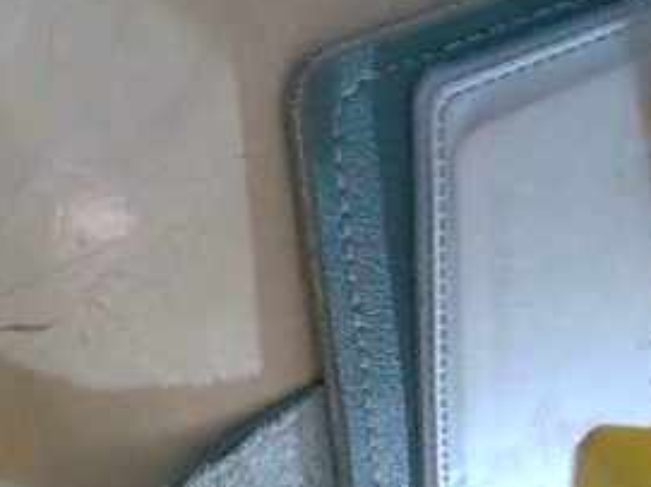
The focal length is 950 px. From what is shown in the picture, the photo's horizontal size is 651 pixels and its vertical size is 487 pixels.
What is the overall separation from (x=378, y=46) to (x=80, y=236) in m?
0.04

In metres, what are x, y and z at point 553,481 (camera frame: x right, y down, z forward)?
(0.031, 0.033, 0.140)

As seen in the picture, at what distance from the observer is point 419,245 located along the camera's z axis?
10.8cm

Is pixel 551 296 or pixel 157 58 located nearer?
pixel 157 58

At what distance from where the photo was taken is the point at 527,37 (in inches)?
4.12

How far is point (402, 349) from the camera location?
0.11 m

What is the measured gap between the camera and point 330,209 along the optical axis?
0.10m

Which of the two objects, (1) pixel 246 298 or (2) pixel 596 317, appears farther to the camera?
(2) pixel 596 317

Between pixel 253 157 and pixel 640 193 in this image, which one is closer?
pixel 253 157

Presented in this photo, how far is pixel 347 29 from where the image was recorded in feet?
0.32

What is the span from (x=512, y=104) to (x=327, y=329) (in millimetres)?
31

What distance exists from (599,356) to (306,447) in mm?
42

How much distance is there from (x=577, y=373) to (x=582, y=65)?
43 millimetres

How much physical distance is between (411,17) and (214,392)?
4.6 cm

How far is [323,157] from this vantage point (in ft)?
0.32

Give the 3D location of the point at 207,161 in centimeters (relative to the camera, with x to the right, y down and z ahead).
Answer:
(-1.2, -0.8, 9.3)

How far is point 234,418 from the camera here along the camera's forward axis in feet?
0.36

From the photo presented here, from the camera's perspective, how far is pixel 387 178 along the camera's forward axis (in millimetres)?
102

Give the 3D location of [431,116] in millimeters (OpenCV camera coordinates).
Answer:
(10, -13, 100)

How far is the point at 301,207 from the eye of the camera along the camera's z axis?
0.336ft
